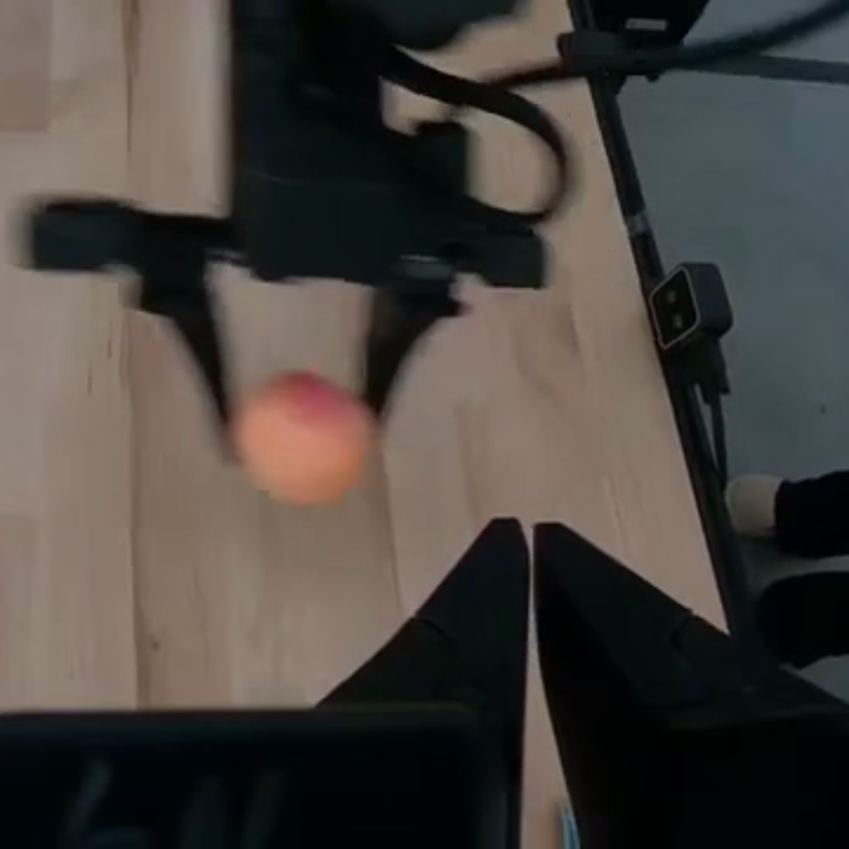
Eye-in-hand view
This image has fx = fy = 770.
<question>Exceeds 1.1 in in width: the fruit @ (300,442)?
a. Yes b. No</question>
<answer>a.</answer>
